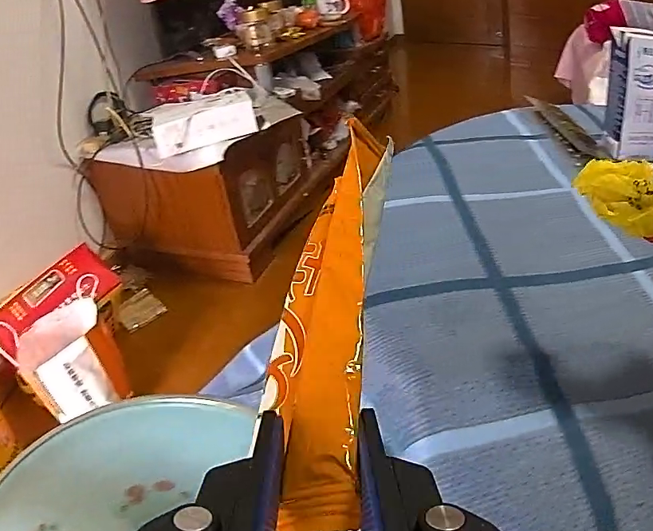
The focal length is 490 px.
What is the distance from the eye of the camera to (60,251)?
1253mm

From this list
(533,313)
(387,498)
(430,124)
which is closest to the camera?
(387,498)

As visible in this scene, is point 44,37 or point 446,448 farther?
point 44,37

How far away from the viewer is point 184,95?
4.572ft

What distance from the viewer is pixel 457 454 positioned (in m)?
0.19

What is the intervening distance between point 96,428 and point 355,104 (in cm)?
185.2

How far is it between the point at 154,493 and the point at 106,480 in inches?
1.43

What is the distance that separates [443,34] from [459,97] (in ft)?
5.01

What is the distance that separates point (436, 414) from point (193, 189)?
3.553 feet

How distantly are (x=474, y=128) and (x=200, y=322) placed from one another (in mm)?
942

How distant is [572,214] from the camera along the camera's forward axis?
0.35m

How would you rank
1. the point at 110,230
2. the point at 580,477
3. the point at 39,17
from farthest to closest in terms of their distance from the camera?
the point at 110,230 → the point at 39,17 → the point at 580,477

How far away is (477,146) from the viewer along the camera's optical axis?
442 millimetres

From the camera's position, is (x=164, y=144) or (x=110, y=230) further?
(x=110, y=230)

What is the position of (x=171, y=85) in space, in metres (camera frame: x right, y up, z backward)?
(-0.475, 0.564, -1.402)

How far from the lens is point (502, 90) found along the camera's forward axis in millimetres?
2663

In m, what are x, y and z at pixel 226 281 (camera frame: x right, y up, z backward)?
(-0.282, -0.043, -1.366)

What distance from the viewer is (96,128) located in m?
1.29

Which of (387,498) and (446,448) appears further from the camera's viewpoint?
(446,448)

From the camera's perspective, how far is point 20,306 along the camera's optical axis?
38.55 inches

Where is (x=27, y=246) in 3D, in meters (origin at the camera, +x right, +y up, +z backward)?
(-0.801, 0.066, -1.151)

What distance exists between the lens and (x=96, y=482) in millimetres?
261

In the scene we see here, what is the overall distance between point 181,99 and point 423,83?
184.0 cm
